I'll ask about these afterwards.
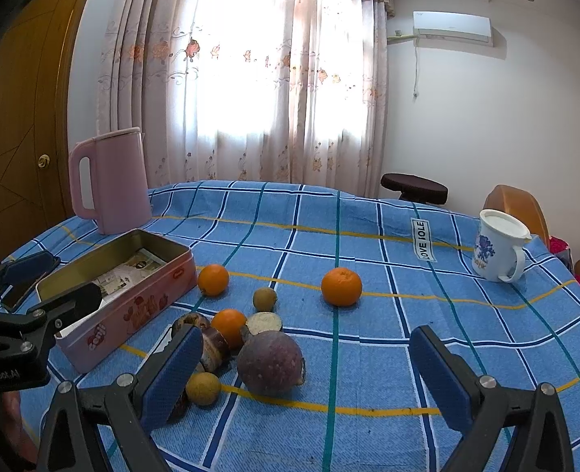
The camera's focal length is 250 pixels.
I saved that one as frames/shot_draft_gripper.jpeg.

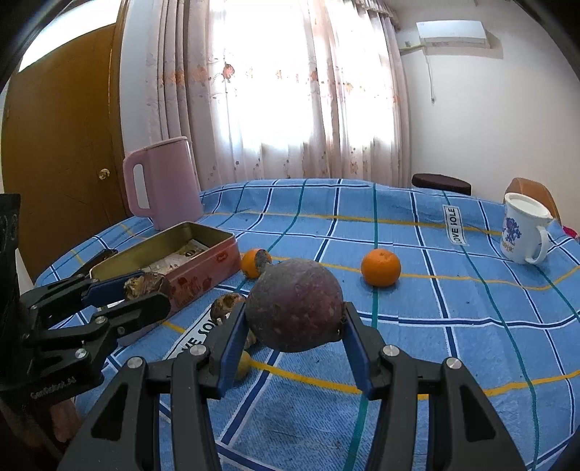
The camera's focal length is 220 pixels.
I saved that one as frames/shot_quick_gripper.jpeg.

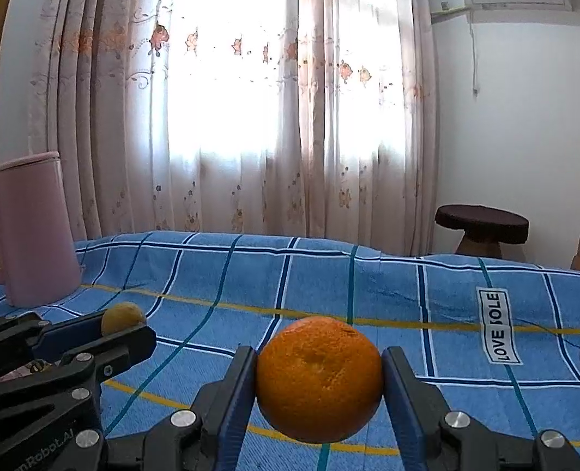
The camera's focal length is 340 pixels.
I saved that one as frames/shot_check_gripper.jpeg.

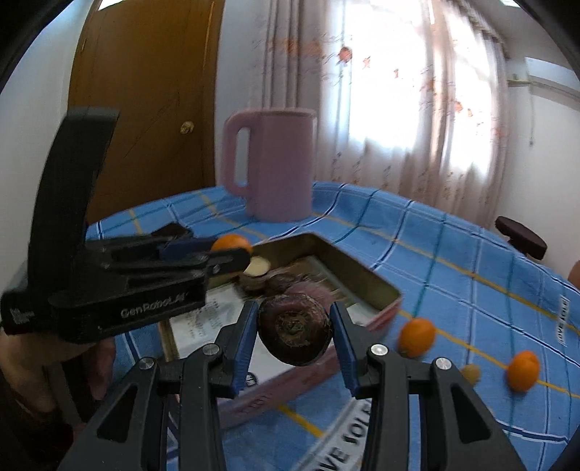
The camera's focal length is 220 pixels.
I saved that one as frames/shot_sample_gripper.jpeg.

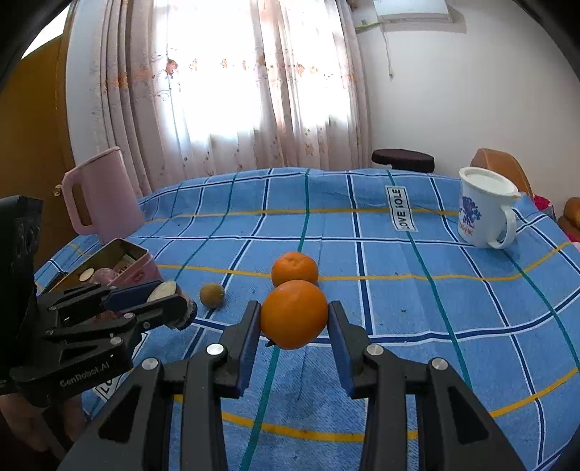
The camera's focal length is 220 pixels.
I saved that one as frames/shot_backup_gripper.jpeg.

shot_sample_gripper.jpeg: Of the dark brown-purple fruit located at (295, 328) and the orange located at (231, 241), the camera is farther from the orange.
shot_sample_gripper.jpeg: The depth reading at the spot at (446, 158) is 4 feet.
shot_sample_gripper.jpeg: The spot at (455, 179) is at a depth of 4 feet.
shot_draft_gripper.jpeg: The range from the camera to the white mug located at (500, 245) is 1 foot.
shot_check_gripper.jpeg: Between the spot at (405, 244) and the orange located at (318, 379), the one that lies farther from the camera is the spot at (405, 244).
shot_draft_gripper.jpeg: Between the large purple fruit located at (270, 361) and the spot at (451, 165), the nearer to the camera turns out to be the large purple fruit located at (270, 361).
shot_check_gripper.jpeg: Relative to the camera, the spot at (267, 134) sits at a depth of 5 feet.
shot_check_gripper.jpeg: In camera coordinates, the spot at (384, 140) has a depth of 6 feet.
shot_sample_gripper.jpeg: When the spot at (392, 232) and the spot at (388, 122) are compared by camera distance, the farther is the spot at (388, 122).
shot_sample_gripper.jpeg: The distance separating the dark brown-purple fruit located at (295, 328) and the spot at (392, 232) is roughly 1 foot.
